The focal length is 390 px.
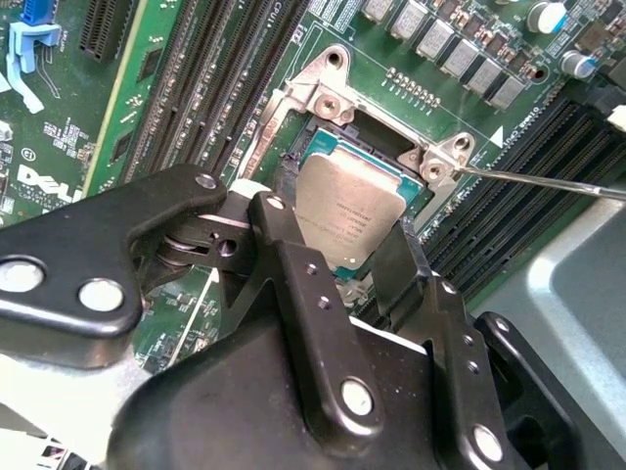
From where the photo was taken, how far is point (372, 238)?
0.501 ft

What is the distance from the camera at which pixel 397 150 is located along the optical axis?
14.3 centimetres

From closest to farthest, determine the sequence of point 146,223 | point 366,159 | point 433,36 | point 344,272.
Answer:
point 146,223 → point 433,36 → point 366,159 → point 344,272

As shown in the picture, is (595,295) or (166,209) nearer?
(166,209)

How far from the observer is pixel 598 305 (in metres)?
0.143

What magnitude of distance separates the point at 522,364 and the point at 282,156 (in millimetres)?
101

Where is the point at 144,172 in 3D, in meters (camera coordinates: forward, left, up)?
(0.145, 0.063, 0.023)

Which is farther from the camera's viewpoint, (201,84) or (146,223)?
(201,84)

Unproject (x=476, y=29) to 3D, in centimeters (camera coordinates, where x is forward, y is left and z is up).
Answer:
(12.1, -5.2, 6.4)

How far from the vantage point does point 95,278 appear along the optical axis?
0.062 meters

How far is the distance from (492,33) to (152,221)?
117mm

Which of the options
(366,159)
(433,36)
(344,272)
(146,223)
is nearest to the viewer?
(146,223)

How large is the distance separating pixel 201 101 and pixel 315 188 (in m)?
0.050

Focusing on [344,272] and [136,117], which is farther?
[344,272]

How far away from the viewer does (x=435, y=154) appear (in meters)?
0.140

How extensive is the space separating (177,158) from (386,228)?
8.3 centimetres

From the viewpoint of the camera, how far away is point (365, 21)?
0.121m

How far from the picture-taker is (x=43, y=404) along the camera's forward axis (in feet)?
0.178

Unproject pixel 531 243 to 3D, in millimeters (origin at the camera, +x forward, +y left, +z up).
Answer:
(167, -95, -5)

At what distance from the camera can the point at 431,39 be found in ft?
0.389

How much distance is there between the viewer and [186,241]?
0.101m

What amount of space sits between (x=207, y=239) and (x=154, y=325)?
11.6 cm

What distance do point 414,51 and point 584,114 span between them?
65mm
